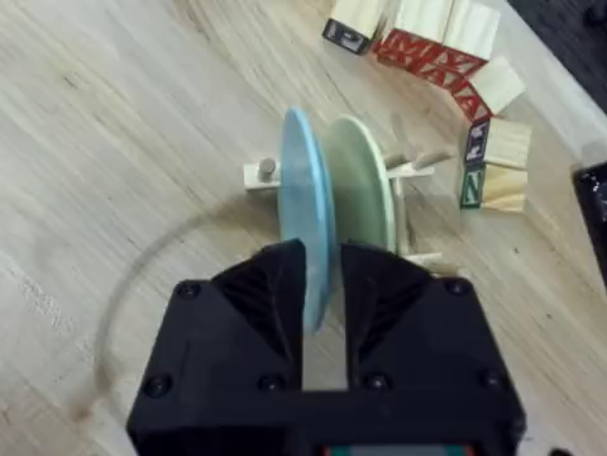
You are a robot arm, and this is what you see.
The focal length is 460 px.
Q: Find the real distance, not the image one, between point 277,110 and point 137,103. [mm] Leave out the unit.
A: 89
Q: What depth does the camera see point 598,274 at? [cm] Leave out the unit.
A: 33.4
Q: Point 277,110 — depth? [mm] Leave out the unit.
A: 308
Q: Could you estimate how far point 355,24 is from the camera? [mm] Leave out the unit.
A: 283
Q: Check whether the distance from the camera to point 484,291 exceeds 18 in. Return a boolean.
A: false
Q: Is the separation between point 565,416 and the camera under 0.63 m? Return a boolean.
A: true
